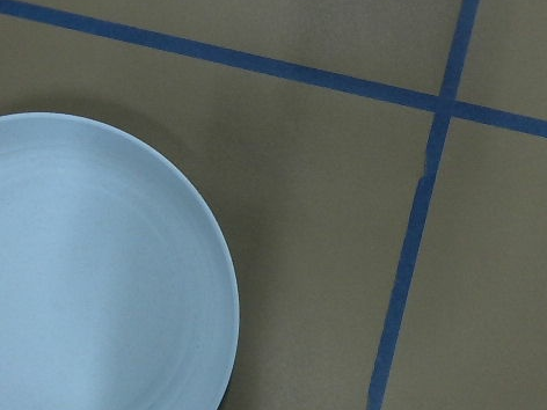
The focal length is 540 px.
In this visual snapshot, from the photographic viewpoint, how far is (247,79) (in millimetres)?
324

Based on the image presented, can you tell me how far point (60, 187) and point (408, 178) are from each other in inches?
8.22

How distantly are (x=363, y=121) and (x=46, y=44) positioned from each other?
20.0 cm

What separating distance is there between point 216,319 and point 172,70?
0.152 m

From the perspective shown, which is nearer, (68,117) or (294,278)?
(68,117)

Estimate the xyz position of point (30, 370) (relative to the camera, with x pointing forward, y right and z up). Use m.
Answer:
(0.325, -0.145, -0.099)

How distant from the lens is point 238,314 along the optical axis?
0.992 feet

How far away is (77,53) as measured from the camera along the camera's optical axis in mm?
328

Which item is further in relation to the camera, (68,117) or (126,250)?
(126,250)

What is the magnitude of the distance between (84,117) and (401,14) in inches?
8.02

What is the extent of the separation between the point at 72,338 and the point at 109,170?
104 mm

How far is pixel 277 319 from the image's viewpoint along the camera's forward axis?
1.084 feet

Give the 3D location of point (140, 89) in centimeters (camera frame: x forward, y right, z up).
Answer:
(32.8, -8.1, 7.1)

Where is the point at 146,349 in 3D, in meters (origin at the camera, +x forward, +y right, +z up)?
(0.324, -0.076, -0.086)

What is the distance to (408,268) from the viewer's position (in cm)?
32.4

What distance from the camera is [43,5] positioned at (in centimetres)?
32.7

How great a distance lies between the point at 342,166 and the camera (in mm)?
323

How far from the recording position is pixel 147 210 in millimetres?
320

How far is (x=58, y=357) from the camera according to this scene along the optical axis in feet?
1.069

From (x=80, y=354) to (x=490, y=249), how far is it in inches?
10.00
